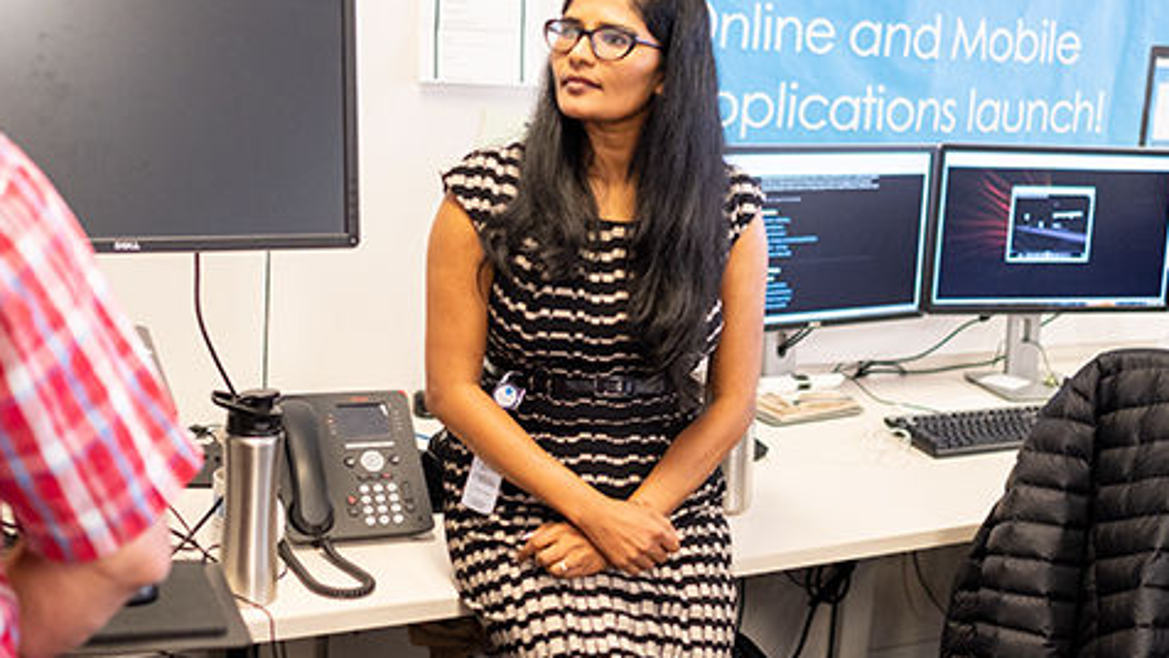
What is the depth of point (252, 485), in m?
1.520
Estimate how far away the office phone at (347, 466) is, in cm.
174.8
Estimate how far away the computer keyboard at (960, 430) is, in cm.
224.8
